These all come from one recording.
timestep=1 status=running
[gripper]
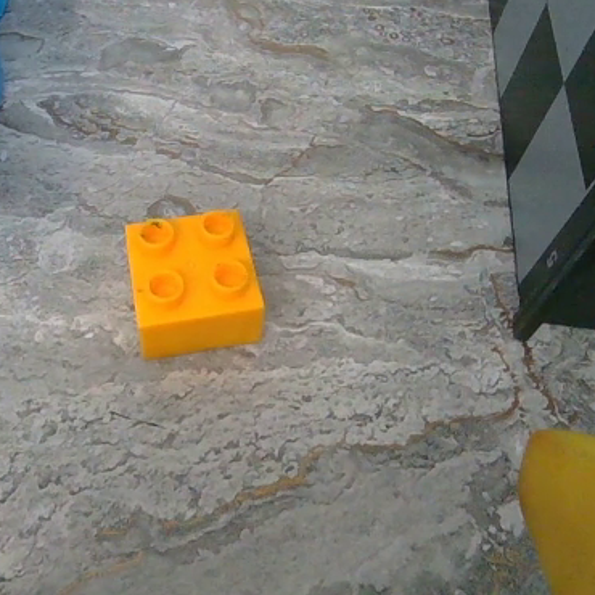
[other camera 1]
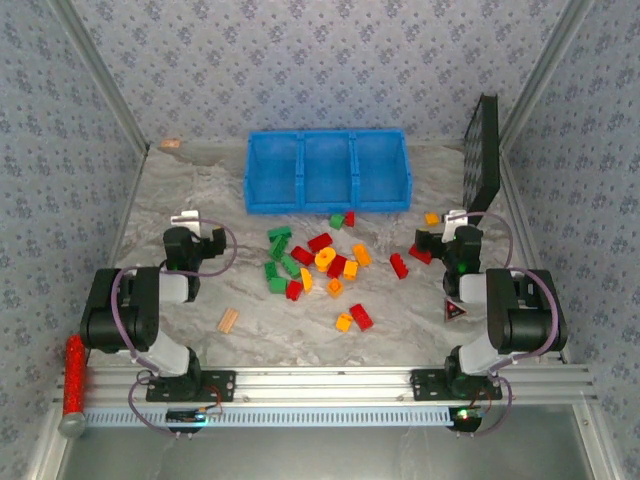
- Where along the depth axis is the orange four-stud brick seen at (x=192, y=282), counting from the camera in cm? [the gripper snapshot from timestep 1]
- 15.9 cm
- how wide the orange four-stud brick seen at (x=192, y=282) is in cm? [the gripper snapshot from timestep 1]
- 3.1 cm
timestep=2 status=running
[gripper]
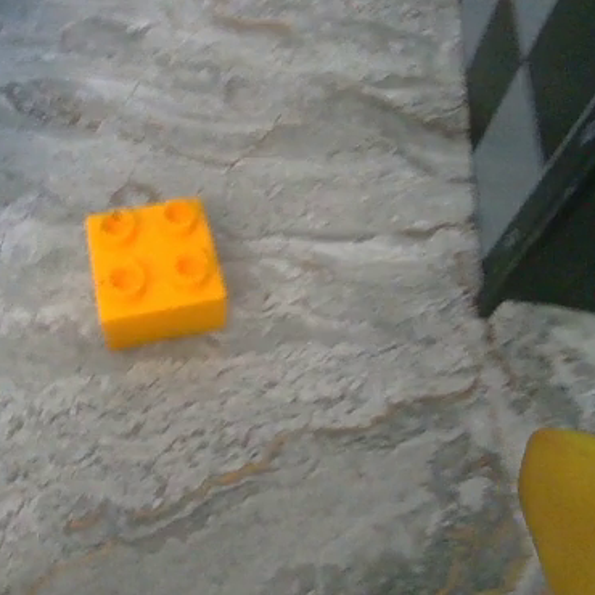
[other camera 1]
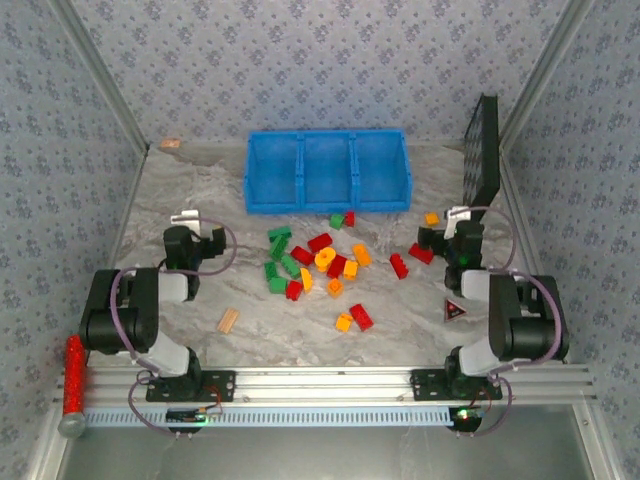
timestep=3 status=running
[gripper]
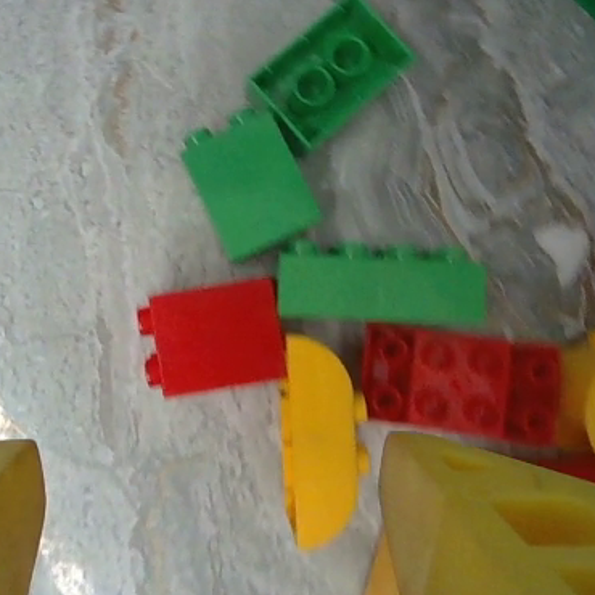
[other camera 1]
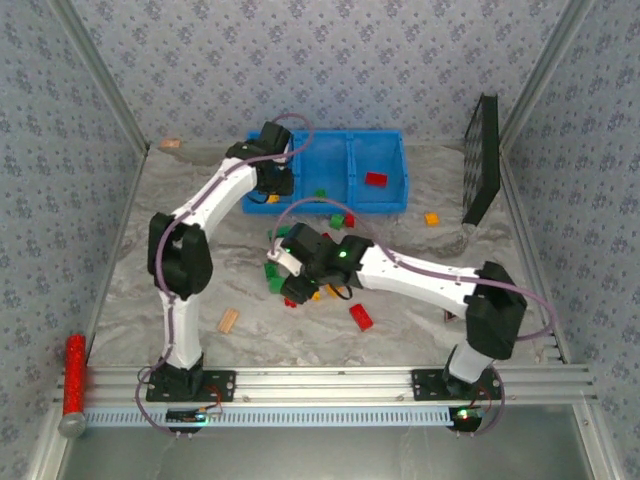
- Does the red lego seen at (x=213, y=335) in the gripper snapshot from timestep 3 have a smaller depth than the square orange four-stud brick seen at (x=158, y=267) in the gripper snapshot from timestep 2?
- nope
